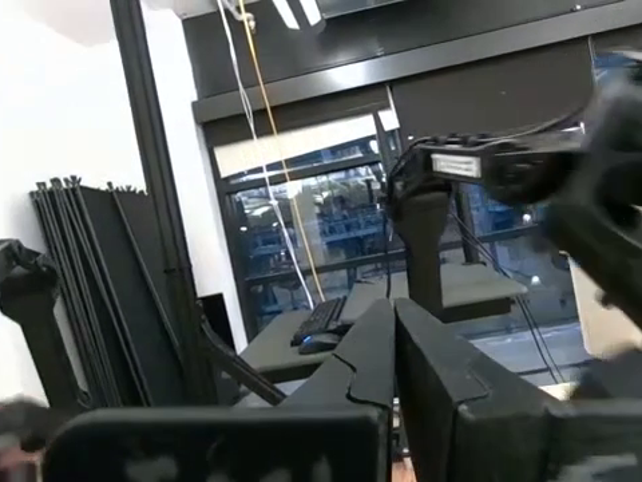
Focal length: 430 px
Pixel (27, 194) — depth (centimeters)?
283.2 centimeters
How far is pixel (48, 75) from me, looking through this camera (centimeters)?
309.8 centimeters
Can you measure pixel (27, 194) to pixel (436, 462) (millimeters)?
3343 millimeters
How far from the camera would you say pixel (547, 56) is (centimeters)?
318.9 centimeters
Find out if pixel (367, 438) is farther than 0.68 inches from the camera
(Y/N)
Y
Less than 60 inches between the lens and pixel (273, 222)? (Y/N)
N
